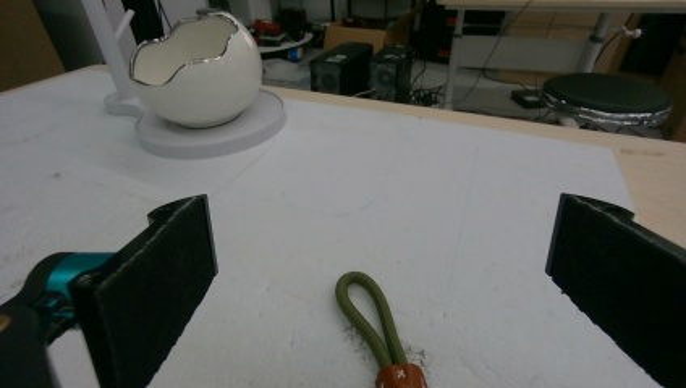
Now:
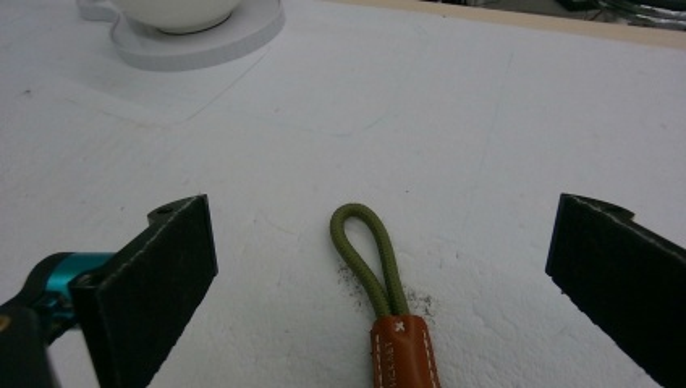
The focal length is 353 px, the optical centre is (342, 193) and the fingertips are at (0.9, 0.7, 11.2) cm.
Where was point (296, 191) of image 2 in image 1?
[304, 262]
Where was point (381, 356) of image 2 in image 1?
out of view
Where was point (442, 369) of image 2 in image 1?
out of view
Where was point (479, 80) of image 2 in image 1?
[452, 169]
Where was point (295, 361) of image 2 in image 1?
out of view
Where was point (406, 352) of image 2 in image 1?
out of view
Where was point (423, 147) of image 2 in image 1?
[409, 225]
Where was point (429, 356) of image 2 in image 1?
out of view
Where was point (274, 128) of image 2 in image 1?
[281, 208]
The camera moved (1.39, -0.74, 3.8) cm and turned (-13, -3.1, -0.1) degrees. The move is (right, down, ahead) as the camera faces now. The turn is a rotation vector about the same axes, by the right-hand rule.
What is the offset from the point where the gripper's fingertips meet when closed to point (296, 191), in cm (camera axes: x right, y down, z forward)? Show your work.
Match in image 1: (304, 262)
Lens distortion: small
Without the rotation = (304, 262) rotated by (13, 3.1, 0.1) degrees = (324, 181)
Shift in x = 324 − 296 = 28 px
Pixels from centre = 324 − 342 = -18 px
Depth = (focal length × move right − pixels from centre × move ahead) ÷ shift = (353 × 1.39 − (-18) × 3.8) ÷ 28 = (490.67 − (-68.4)) ÷ 28 = 559.07 ÷ 28 = 20.0 cm
Right of the camera = (x − centre x) × depth ÷ focal length = (296 − 342) × 20.0 ÷ 353 = -2.6 cm
Down from the camera = (y − centre y) × depth ÷ focal length = (191 − 193) × 20.0 ÷ 353 = -0.1 cm
Offset = (right, down, depth) − fingertips = (-2.6, -0.1, 20.0) − (0.9, 0.7, 11.2) = (-3.5, -0.8, 8.8) cm
Between the fingers? no
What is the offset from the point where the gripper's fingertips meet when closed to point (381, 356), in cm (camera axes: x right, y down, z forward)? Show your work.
Match in image 1: out of view, so can't triangulate
Depth by eye ≈ 13.8 cm
Right of the camera = (x − centre x) × depth ÷ focal length = (381 − 342) × 13.8 ÷ 353 = 1.5 cm
Down from the camera = (y − centre y) × depth ÷ focal length = (356 − 193) × 13.8 ÷ 353 = 6.4 cm
Offset = (right, down, depth) − fingertips = (1.5, 6.4, 13.8) − (0.9, 0.7, 11.2) = (0.6, 5.7, 2.6) cm
Between the fingers? no
